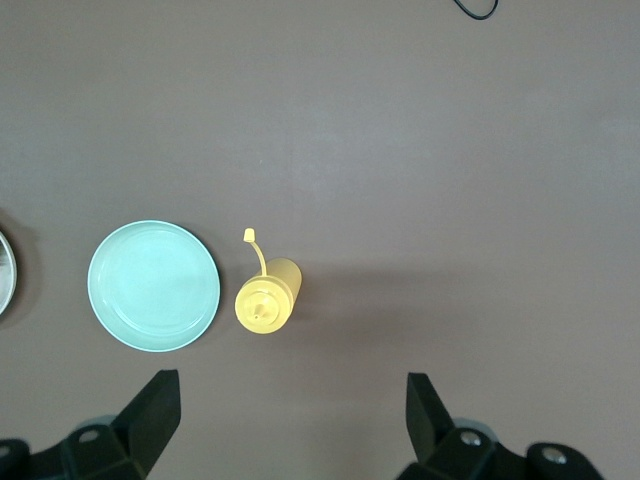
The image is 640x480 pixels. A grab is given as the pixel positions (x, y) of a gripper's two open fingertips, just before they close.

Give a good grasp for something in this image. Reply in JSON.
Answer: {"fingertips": [[232, 308], [298, 289]]}

